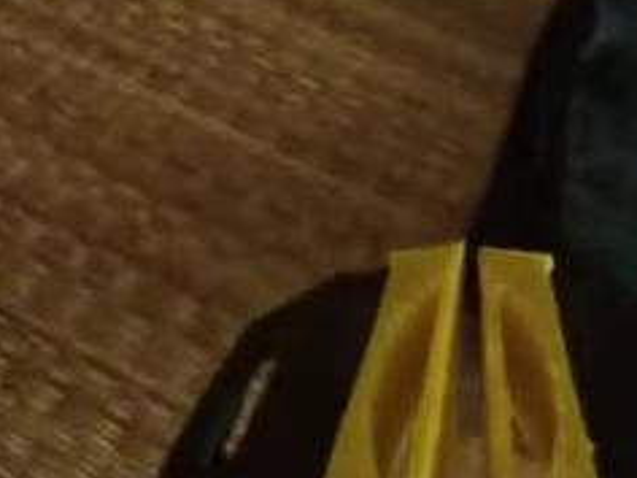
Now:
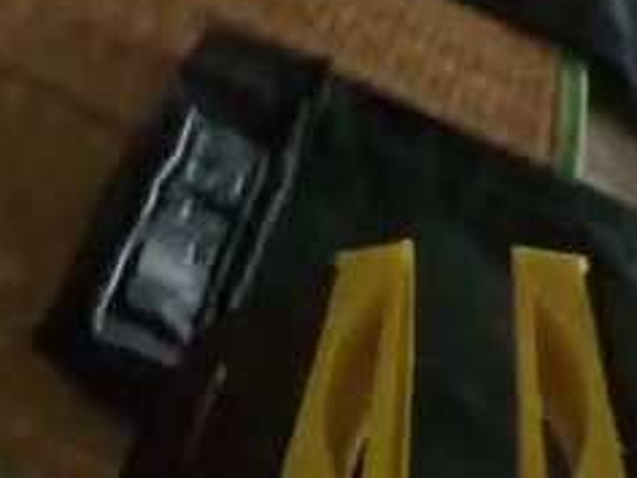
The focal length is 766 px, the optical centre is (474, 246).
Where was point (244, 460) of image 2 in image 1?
on the gripper
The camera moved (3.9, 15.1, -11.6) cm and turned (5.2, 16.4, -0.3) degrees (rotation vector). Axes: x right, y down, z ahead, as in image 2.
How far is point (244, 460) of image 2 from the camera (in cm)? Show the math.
Same point in image 1: it moves with the camera, so can't triangulate
Estimated depth ≈ 8.3 cm
